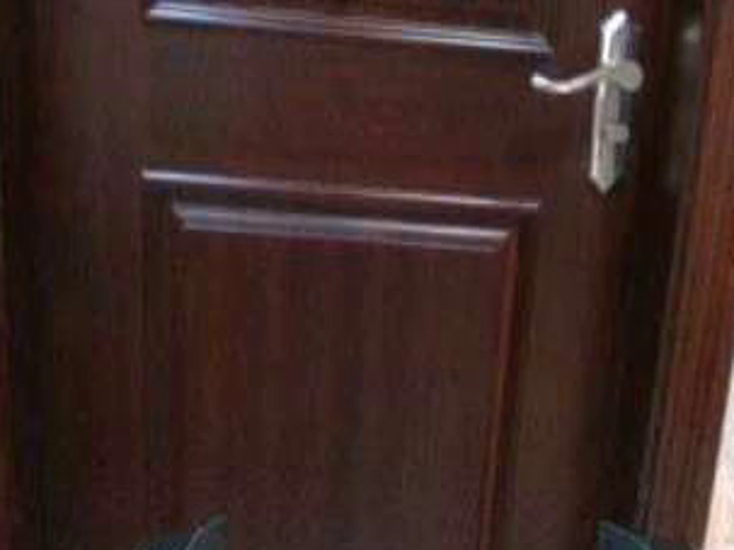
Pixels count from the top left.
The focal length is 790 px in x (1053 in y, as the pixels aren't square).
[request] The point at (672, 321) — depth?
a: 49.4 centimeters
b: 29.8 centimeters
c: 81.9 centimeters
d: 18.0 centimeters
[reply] c: 81.9 centimeters
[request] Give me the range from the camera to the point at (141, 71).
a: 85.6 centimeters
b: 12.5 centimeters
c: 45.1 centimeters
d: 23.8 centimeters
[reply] a: 85.6 centimeters
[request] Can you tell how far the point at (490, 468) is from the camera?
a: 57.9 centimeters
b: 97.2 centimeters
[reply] b: 97.2 centimeters
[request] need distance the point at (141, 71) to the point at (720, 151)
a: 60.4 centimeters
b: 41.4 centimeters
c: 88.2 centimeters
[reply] a: 60.4 centimeters
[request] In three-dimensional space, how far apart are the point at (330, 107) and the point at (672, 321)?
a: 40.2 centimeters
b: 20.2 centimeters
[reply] a: 40.2 centimeters
